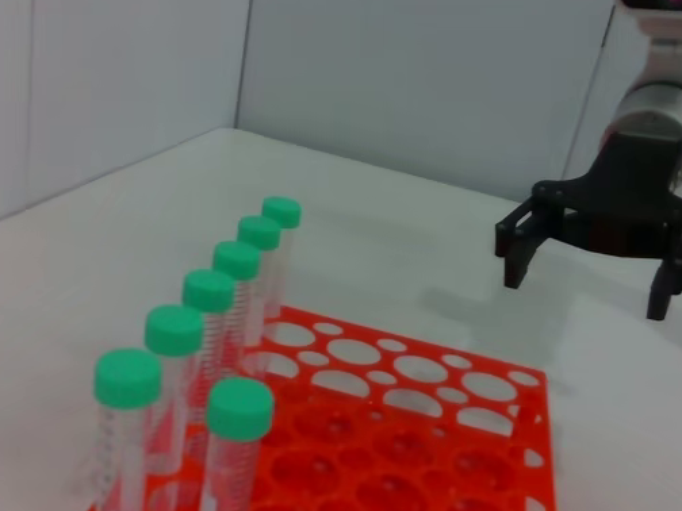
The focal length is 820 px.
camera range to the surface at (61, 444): 410 mm
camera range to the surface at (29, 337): 491 mm
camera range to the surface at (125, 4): 703 mm
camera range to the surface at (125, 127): 764 mm
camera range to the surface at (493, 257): 761 mm
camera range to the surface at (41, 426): 419 mm
